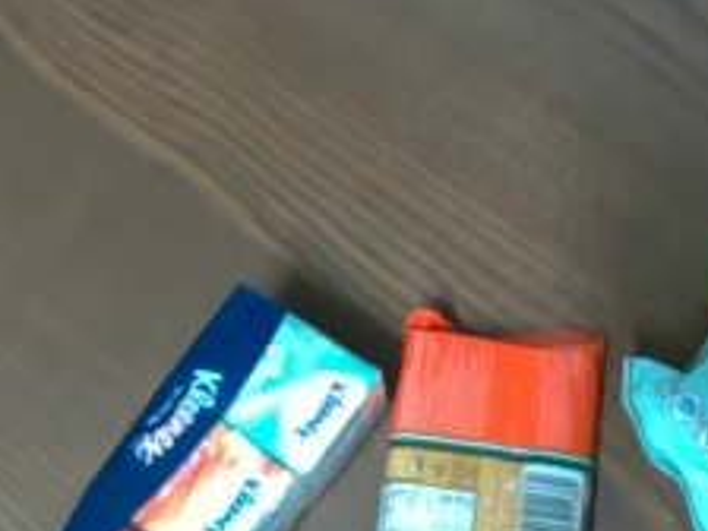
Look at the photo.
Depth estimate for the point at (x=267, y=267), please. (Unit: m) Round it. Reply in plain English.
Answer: Looks like 0.50 meters.
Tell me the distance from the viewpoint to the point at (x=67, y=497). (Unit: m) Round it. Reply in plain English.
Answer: About 0.47 meters.
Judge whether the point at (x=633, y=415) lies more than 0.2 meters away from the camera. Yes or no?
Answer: Yes
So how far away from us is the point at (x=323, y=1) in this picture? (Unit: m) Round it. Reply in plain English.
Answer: I'd estimate 0.56 meters.
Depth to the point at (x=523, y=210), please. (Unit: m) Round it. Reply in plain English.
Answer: Close to 0.50 meters.
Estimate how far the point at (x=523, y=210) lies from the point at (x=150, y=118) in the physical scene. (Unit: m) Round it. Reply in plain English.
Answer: Straight line: 0.20 meters.
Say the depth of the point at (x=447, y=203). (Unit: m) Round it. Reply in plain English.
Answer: I'd say 0.51 meters.
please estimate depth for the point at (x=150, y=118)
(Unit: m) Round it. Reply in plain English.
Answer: I'd estimate 0.54 meters.
